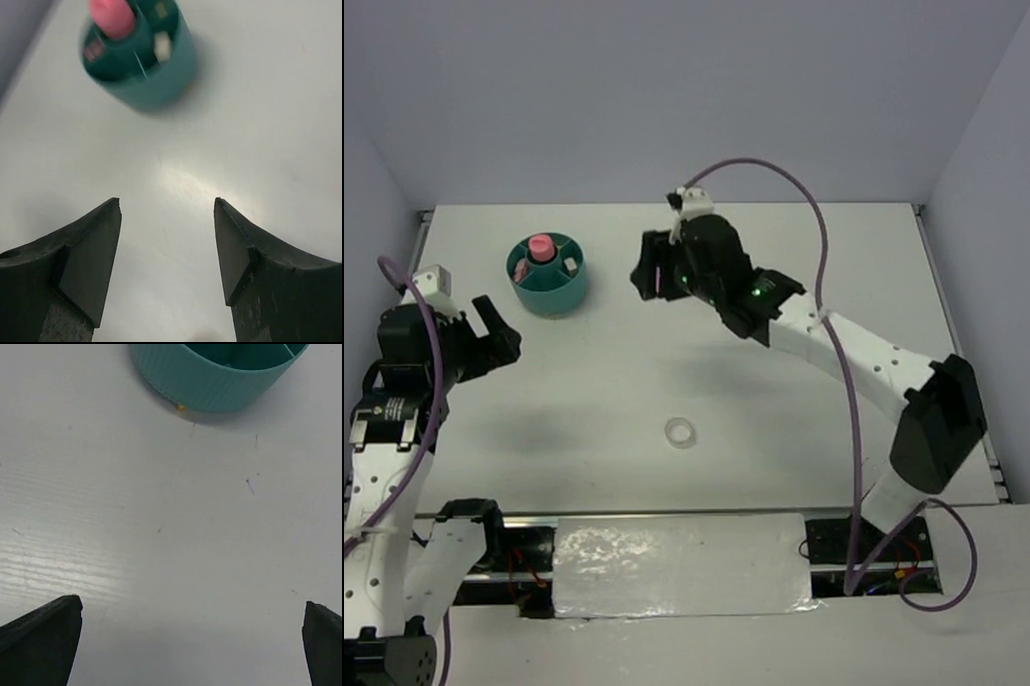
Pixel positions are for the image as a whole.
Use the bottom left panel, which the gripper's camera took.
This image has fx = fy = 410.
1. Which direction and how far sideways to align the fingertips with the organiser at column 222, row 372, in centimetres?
right 1.6 centimetres
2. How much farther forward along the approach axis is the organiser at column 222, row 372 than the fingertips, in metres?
0.215 metres
